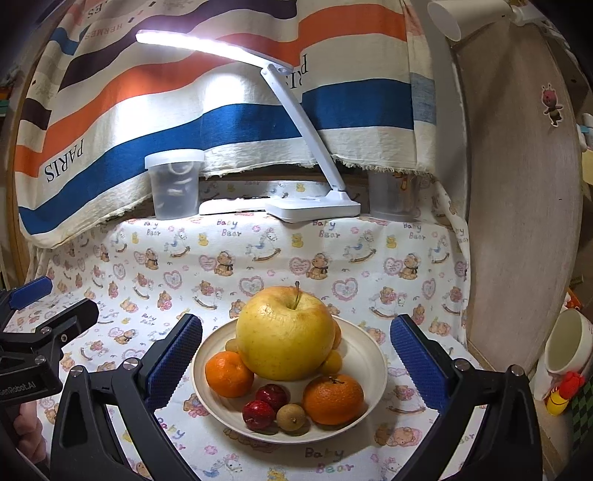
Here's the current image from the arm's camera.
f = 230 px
How far off is the spot at pixel (145, 321) from whoever took this picture? Answer: 11.1 inches
Could you check which is nearer to the camera, the spot at pixel (438, 233) or the spot at pixel (188, 326)? Answer: the spot at pixel (188, 326)
Now find how far the spot at pixel (145, 321) is from the spot at pixel (481, 235). Answer: 20.4 inches
I'd like to know the distance between the spot at pixel (416, 315) and the spot at pixel (188, 326). Answer: 11.6 inches
